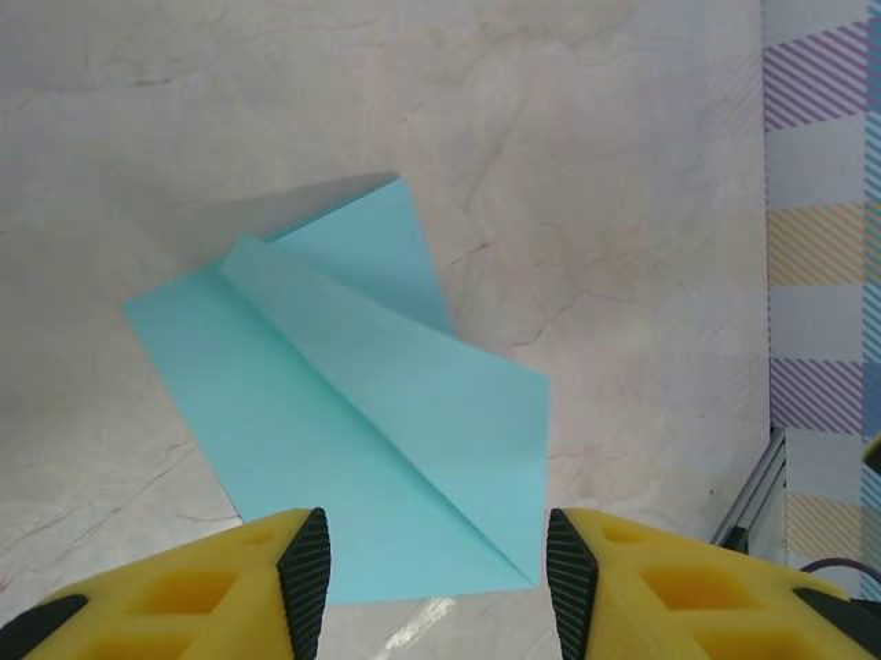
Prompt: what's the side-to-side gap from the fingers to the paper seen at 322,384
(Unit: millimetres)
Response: It comes to 33 mm to the left.

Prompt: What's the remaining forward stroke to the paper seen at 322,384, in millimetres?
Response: About 69 mm, forward only.

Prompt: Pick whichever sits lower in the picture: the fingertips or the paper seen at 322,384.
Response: The fingertips are lower in the picture.

